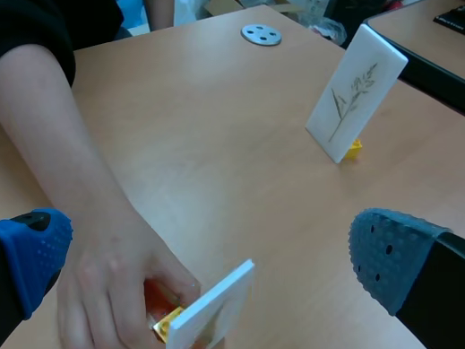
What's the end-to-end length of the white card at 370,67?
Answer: 0.137 meters
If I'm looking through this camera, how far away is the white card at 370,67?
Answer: 0.377 meters
